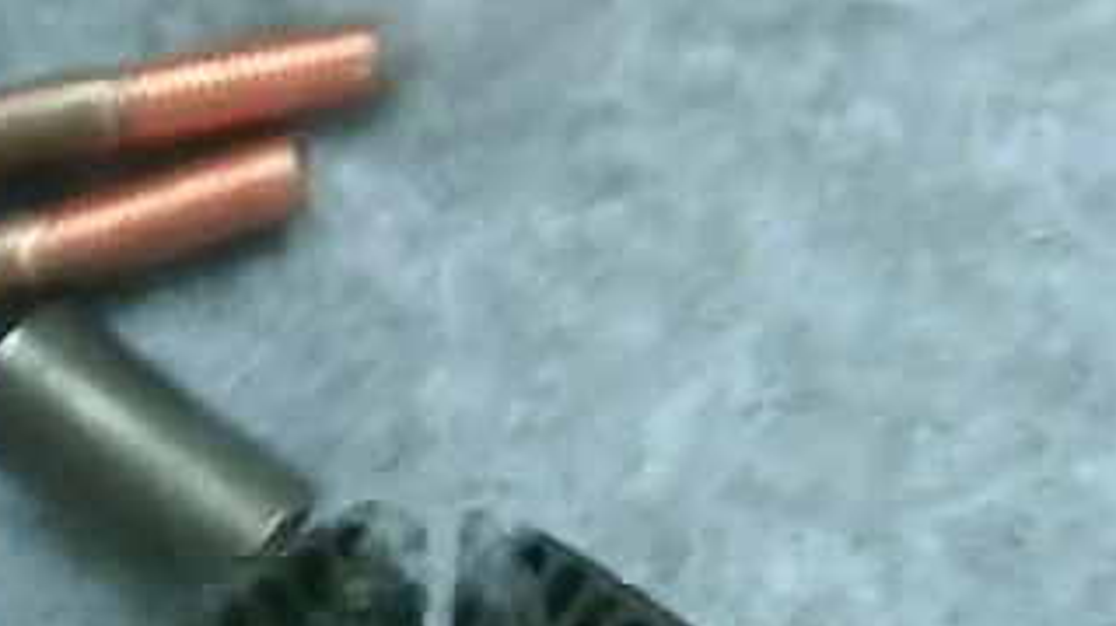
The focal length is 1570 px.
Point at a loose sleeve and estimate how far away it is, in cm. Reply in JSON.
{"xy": [127, 449], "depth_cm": 16.2}
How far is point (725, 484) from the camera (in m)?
0.168
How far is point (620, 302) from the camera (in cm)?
17.1
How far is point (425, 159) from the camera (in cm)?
17.3
